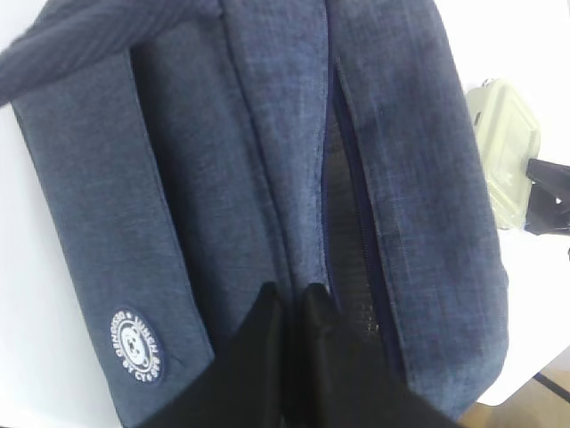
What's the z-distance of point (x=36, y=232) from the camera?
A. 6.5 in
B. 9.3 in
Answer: B. 9.3 in
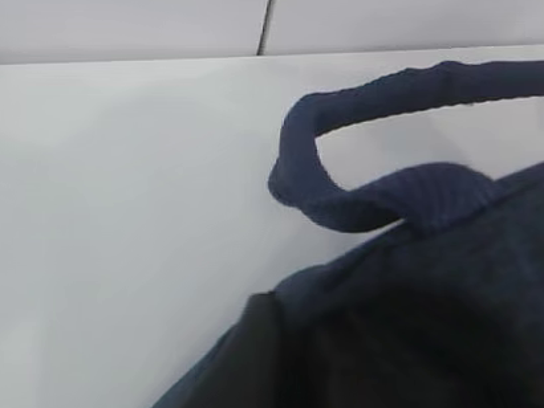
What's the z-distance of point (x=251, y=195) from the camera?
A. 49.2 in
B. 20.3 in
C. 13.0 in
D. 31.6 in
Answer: C. 13.0 in
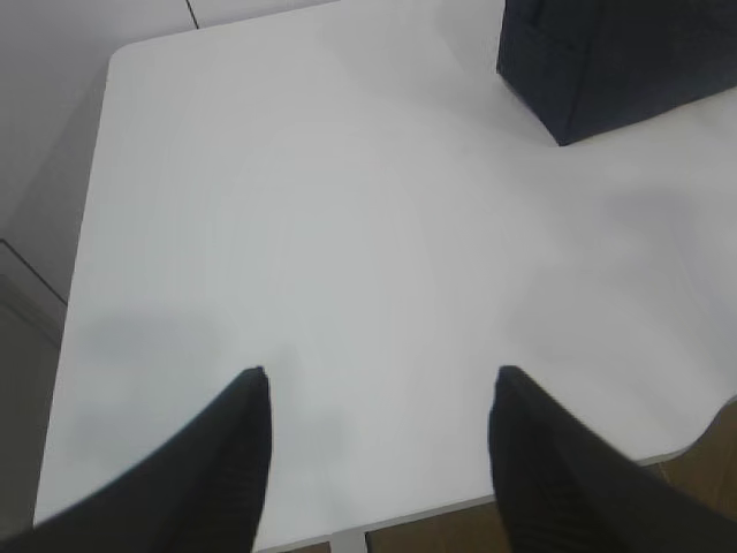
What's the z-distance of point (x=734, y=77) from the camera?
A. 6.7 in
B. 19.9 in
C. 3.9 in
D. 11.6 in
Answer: B. 19.9 in
